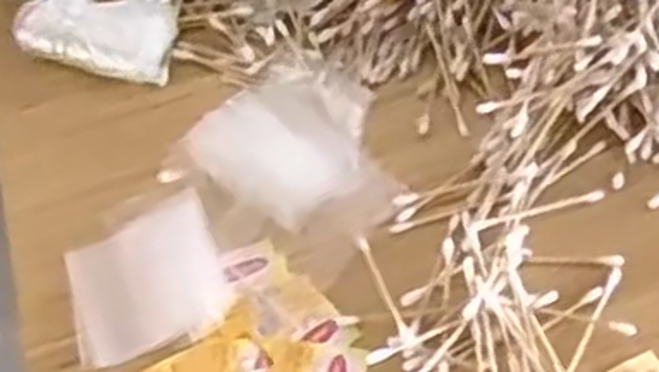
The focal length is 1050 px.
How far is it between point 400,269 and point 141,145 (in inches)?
6.53

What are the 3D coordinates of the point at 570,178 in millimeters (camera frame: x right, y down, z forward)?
(127, -4, 545)

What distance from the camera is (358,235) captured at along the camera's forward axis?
0.537m

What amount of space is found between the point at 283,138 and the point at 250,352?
12.3cm

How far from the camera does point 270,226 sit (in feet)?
1.782

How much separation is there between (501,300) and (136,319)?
0.590 feet

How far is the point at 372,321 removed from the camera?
516 millimetres

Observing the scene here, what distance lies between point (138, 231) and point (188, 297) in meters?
0.051

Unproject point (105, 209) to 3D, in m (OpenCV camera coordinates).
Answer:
(-0.118, 0.012, 0.567)

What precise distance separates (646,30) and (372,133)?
0.156 meters

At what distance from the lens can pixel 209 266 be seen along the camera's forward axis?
1.754ft

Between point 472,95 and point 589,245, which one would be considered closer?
point 589,245

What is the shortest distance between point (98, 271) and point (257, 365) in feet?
0.330

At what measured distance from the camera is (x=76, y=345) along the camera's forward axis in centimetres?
52.1

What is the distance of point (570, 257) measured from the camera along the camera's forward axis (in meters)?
0.525

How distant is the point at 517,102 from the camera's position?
0.556m

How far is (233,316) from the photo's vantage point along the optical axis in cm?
52.0

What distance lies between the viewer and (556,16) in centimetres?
54.5

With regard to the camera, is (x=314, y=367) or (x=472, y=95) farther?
(x=472, y=95)

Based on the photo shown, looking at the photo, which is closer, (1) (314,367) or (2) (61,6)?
(1) (314,367)

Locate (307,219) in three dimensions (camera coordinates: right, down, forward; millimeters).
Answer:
(-11, 17, 544)
